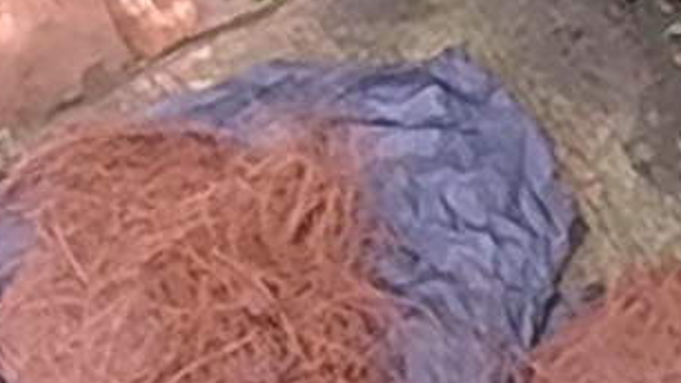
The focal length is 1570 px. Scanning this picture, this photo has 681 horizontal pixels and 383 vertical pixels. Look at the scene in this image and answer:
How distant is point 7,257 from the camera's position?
2.150 feet

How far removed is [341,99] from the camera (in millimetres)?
680

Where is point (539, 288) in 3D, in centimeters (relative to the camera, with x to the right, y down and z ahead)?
(8.4, 4.1, 65.6)

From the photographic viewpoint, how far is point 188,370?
1.881 ft

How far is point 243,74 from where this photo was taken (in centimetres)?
69.4

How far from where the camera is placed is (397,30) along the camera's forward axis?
722mm

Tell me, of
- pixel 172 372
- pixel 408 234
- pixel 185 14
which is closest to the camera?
pixel 172 372

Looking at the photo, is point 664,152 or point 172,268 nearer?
point 172,268

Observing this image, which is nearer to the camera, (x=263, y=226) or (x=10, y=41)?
(x=263, y=226)

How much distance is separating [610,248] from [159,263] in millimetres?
204

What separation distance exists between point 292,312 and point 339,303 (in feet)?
0.058

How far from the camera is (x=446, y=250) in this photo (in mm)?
670

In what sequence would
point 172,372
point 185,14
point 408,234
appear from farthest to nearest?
point 185,14 → point 408,234 → point 172,372

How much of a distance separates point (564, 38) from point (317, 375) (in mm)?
232

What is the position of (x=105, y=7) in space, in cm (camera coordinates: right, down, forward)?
(-11.0, -8.6, 73.8)

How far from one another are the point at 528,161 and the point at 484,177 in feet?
0.075

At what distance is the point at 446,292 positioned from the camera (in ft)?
2.184

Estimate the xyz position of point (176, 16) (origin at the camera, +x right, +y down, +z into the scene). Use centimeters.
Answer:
(-7.8, -8.4, 75.6)

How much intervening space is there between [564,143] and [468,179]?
0.049m

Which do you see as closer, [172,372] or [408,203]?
[172,372]

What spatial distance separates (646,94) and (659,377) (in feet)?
0.568

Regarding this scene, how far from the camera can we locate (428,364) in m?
0.651

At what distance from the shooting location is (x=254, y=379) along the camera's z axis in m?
0.575
